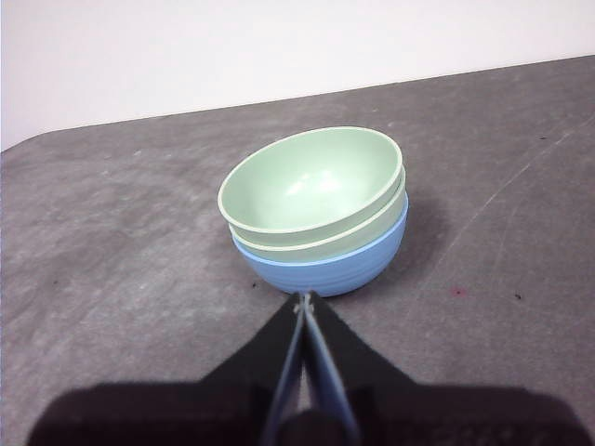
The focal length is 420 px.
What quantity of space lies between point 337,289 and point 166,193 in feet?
1.100

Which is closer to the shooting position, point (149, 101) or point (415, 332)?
point (415, 332)

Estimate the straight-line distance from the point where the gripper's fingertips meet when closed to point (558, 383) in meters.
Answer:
0.173

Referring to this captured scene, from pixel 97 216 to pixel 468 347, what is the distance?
0.459 meters

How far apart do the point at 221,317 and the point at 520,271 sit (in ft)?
0.723

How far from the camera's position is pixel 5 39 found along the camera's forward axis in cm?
84.4

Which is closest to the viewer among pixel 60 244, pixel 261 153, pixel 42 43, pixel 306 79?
pixel 261 153

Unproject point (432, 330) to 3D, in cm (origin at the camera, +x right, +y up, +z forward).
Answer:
(8.2, -7.0, 27.0)

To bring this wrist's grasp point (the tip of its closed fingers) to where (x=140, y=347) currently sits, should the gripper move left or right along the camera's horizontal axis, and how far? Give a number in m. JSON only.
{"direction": "left", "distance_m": 0.122}

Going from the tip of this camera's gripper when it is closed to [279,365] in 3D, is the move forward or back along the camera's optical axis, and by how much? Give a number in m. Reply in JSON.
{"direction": "back", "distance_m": 0.048}

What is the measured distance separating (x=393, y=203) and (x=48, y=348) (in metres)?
0.291

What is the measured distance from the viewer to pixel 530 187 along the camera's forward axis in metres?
0.377

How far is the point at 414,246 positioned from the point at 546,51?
48.8 centimetres

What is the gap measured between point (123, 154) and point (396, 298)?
585 mm

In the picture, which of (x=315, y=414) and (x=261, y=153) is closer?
(x=315, y=414)

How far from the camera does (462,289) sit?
29.4 cm

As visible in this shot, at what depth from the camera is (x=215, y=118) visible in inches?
30.87

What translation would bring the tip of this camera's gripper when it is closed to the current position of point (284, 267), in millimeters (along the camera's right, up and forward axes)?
(-13, -4, 137)

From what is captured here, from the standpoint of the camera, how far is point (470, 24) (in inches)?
25.25

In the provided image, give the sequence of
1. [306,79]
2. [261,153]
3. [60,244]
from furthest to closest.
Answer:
1. [306,79]
2. [60,244]
3. [261,153]

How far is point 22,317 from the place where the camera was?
37.8 centimetres

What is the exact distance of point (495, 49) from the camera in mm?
653

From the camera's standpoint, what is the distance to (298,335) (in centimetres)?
10.8

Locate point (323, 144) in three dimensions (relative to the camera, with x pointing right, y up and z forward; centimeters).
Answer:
(1.5, 6.5, 35.4)

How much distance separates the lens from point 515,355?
24.3 cm

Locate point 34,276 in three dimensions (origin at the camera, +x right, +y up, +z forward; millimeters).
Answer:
(-279, -57, 435)

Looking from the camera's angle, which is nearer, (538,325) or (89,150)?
(538,325)
